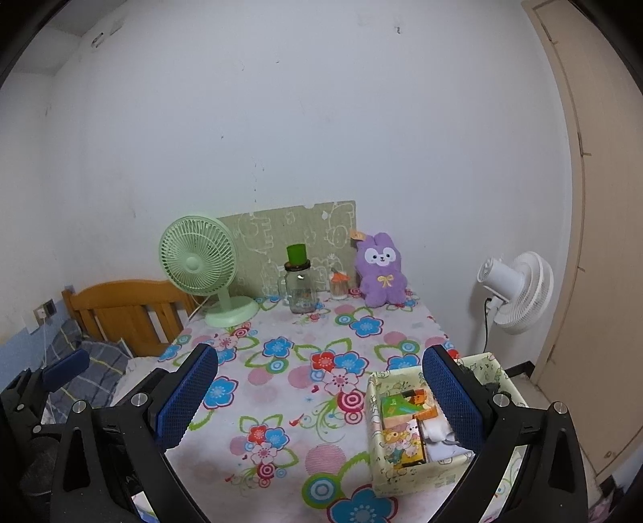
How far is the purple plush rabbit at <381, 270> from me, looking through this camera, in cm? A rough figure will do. The camera is 66 cm from the purple plush rabbit at <381, 270>.
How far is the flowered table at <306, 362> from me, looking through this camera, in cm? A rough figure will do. The camera is 49 cm from the flowered table at <306, 362>.
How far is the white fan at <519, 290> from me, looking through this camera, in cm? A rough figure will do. The camera is 60 cm from the white fan at <519, 290>.
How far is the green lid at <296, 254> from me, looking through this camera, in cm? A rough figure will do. The camera is 64 cm from the green lid at <296, 254>.
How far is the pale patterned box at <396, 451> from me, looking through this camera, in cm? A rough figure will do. The camera is 23 cm from the pale patterned box at <396, 451>.
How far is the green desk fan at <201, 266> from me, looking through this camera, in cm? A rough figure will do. The camera is 54 cm from the green desk fan at <201, 266>.
